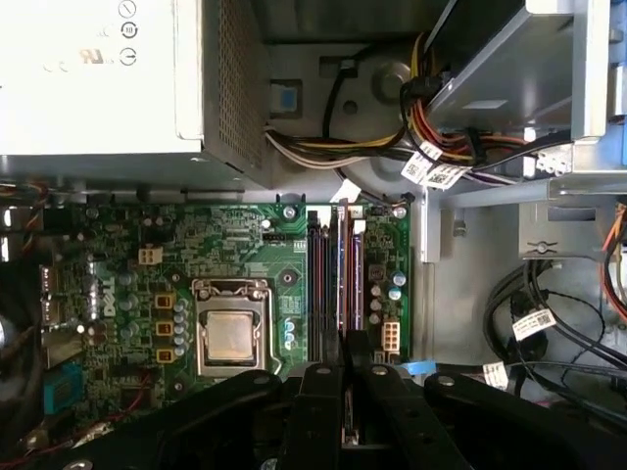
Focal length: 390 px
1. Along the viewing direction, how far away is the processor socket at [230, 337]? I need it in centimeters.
25 centimeters.
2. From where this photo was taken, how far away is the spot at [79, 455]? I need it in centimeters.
8 centimeters.
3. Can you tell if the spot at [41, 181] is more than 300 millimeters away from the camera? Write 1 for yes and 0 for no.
0
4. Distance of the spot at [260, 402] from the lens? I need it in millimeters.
104 millimeters.
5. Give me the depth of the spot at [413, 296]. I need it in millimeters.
267 millimeters.
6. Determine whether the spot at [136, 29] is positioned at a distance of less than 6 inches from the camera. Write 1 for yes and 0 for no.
1
